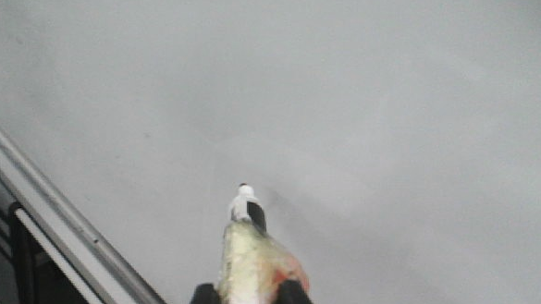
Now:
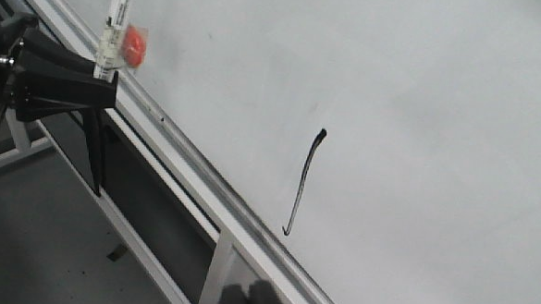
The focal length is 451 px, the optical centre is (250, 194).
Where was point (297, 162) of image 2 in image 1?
hidden
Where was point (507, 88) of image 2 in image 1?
[509, 148]
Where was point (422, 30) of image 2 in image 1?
[388, 93]
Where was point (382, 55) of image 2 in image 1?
[343, 130]
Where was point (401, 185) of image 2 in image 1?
[388, 292]
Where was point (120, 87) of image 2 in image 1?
[50, 209]
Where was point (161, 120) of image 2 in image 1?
[94, 242]
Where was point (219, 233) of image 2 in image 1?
out of view
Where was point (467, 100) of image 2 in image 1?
[459, 170]
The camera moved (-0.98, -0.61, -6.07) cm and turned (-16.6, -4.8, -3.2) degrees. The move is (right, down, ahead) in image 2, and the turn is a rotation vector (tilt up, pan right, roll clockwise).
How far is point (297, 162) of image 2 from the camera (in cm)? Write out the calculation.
In image 1: hidden, so can't triangulate
Estimated depth ~ 32.3 cm
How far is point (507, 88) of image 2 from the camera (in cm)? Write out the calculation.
In image 1: (509, 148)
Lens distortion: small
With the camera's turn undone = (509, 148) rotated by (16.6, 4.8, 3.2) degrees = (590, 19)
Shift in x = 590 - 507 = 83 px
Pixels from centre = 590 - 250 = 340 px
Depth = (focal length * move right - pixels from centre * move ahead) / shift = (451 * (-0.98) - 340 * (-6.07)) / 83 = (-441.98 - (-2063.8)) / 83 = 1621.82 / 83 = 19.5 cm
